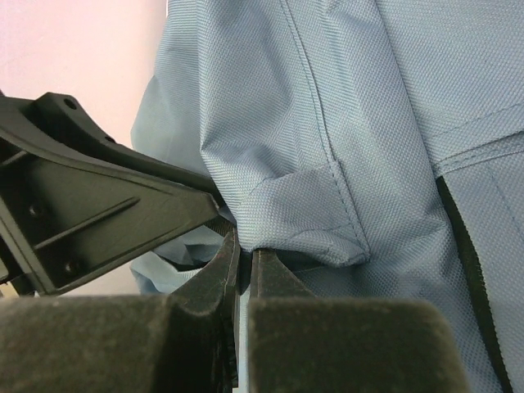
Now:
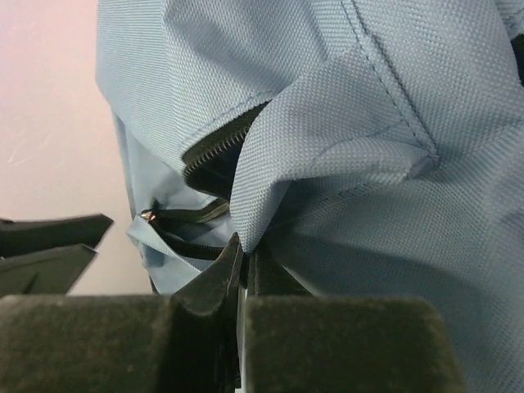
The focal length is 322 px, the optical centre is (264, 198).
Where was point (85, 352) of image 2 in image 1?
on the gripper
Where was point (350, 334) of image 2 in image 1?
on the gripper
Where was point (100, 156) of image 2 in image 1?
hidden
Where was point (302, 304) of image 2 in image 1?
on the gripper
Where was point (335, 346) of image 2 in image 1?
on the gripper
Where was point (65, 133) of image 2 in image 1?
hidden
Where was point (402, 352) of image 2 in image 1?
on the gripper
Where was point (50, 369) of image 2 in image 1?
on the gripper
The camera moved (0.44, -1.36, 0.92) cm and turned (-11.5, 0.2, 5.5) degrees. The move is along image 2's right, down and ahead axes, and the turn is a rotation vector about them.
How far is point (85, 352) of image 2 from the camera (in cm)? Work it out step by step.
In image 1: it moves with the camera, so can't triangulate
Depth ≈ 3.0 cm
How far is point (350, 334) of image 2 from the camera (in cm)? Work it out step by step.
In image 1: it moves with the camera, so can't triangulate
Depth ≈ 3.1 cm
